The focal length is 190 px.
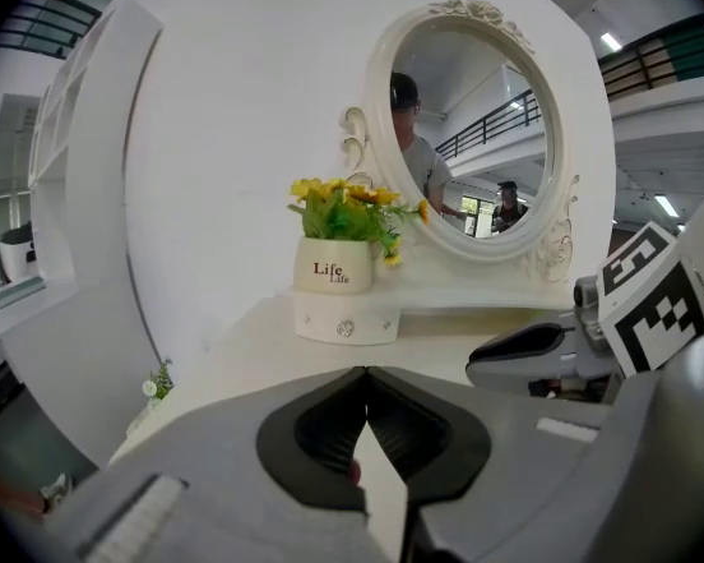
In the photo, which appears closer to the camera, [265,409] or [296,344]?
[265,409]

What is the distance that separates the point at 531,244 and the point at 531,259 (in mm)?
46

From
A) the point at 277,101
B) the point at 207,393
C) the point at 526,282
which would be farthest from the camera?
the point at 526,282

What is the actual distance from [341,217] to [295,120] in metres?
0.241

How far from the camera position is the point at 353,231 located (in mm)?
258

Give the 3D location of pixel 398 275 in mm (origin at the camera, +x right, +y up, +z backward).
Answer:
(92, 12, -374)

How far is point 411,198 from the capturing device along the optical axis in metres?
0.317

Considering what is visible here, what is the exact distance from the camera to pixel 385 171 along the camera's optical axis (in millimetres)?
306

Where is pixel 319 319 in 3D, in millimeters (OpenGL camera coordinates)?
(-48, -56, -279)

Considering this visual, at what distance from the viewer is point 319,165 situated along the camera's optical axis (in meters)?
0.317

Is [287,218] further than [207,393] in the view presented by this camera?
Yes

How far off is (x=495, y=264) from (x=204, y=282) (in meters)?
0.748

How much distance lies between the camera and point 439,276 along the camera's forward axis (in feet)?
1.233

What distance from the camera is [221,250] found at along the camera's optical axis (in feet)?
1.455

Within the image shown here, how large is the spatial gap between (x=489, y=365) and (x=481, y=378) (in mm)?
13

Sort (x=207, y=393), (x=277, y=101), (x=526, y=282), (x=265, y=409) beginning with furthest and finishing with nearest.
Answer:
(x=526, y=282), (x=277, y=101), (x=207, y=393), (x=265, y=409)

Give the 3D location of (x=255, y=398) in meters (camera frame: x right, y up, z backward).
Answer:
(-0.041, -0.050, -0.072)

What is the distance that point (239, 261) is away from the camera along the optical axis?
446 mm

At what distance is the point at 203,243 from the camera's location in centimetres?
44.5

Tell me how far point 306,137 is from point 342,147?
0.072m

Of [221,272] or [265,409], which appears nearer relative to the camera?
[265,409]

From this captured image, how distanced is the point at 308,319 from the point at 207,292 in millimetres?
410

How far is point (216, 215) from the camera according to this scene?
415 mm
